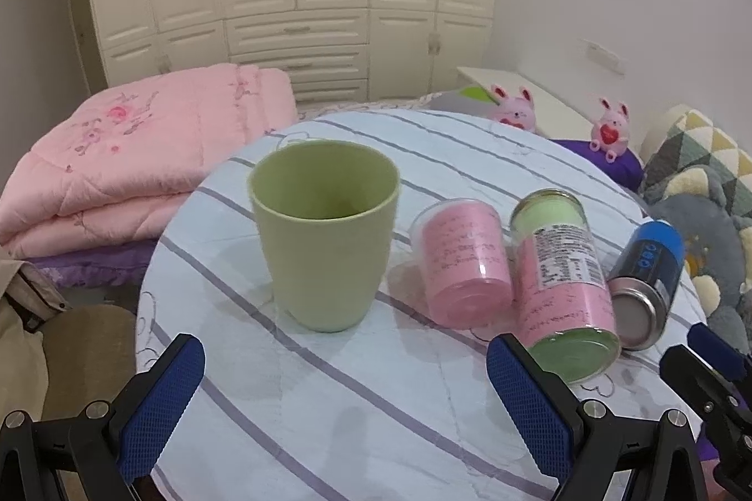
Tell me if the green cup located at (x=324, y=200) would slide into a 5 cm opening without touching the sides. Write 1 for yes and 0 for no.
0

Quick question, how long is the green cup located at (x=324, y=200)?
Roughly 11.3 cm.

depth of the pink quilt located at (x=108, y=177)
Roughly 66.2 cm.

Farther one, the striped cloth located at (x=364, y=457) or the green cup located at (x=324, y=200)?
The green cup.

